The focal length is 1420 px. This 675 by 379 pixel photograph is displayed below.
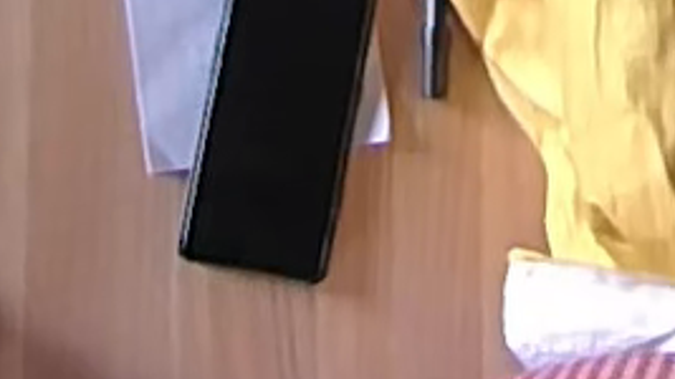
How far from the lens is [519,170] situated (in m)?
0.746

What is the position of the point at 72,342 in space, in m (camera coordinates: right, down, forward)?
(-0.134, 0.077, 0.716)

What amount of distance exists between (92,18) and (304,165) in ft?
0.435

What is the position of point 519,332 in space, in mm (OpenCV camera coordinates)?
(73, 57, 575)

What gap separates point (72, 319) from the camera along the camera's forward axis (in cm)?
71.8

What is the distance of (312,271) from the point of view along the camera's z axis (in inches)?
28.80

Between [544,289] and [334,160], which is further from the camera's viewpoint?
[334,160]

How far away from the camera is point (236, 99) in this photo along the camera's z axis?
722 millimetres

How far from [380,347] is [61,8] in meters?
0.239

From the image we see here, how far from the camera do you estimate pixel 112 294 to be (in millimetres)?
720

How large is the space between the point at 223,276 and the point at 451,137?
138 mm

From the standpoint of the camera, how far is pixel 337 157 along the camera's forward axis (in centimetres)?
73.4

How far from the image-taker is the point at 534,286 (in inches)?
22.84

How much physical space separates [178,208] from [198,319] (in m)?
0.057

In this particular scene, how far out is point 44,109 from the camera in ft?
2.366

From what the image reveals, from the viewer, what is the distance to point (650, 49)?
0.546 m

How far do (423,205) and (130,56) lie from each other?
0.558 feet

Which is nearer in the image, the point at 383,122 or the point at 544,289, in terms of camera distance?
the point at 544,289

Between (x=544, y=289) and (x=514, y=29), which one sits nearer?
(x=544, y=289)

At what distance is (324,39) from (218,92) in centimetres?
6.2

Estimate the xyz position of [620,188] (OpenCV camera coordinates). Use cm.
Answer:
(10.8, -0.1, 54.8)
